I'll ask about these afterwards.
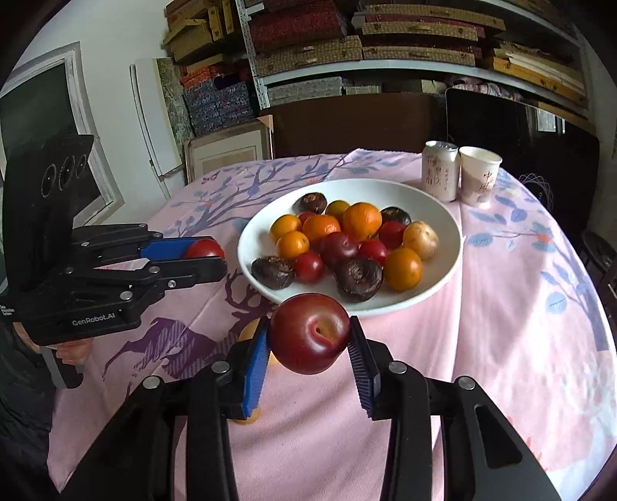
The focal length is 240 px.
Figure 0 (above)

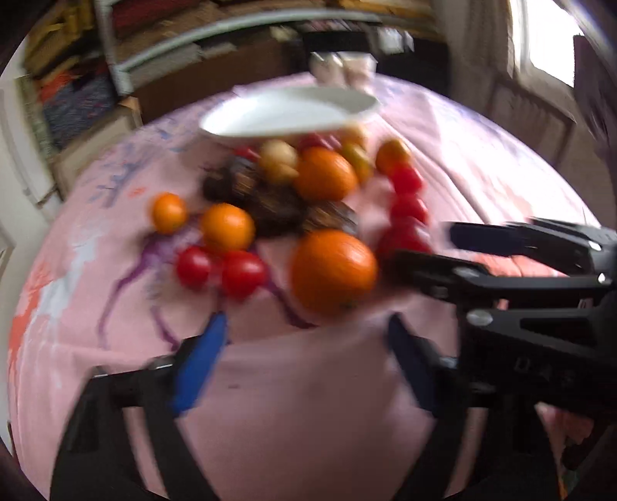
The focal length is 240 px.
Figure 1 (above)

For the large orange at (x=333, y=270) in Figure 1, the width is 44mm.
